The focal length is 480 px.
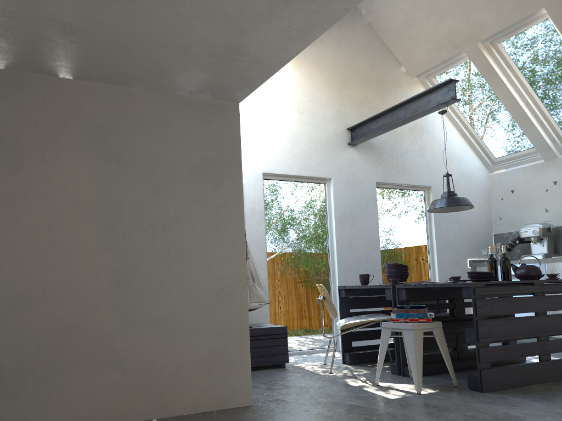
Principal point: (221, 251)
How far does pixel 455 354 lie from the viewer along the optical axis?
4411 millimetres

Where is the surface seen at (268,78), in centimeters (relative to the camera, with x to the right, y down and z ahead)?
(31, -110, 305)

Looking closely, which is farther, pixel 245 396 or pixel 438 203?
pixel 438 203

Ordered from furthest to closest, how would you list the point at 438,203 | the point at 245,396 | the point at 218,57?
the point at 438,203, the point at 245,396, the point at 218,57

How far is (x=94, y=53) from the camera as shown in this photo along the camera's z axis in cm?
267

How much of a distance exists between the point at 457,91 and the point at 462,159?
0.97 meters

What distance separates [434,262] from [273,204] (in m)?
2.58

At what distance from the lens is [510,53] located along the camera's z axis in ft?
18.9

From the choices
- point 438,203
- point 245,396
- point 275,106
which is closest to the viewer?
point 245,396

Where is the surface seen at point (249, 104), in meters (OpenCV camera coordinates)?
(0.35, -1.71, 5.57)

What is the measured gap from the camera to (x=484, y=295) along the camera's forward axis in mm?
3549

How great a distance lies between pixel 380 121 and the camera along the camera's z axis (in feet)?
18.6

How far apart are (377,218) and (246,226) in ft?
6.26

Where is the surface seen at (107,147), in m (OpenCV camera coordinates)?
(-0.72, -0.66, 3.03)

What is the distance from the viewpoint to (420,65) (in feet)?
21.2

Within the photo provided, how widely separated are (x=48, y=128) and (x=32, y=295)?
3.29 ft

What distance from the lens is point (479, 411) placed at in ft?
9.72

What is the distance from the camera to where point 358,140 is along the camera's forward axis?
5924 mm

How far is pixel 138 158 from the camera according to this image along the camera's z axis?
311 centimetres

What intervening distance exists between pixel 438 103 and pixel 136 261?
11.8 ft

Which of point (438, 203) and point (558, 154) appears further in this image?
point (558, 154)

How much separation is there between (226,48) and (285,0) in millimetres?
507

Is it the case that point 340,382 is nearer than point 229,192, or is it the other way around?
point 229,192
